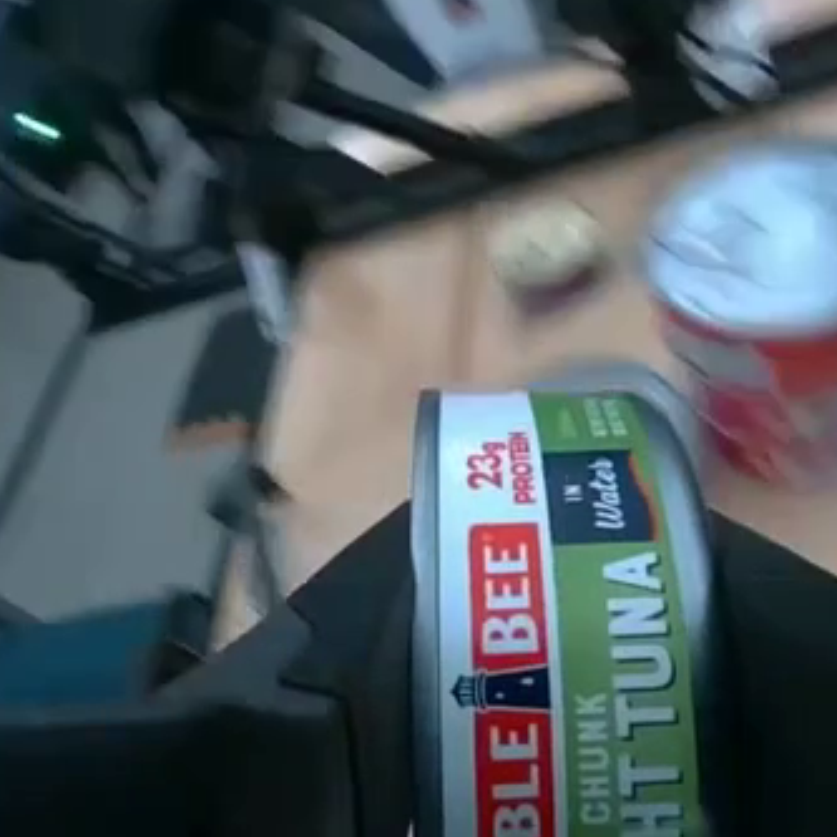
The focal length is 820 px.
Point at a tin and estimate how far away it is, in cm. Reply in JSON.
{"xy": [785, 232], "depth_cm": 25.1}
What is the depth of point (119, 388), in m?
2.454
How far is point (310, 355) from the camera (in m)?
0.709
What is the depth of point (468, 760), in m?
0.076
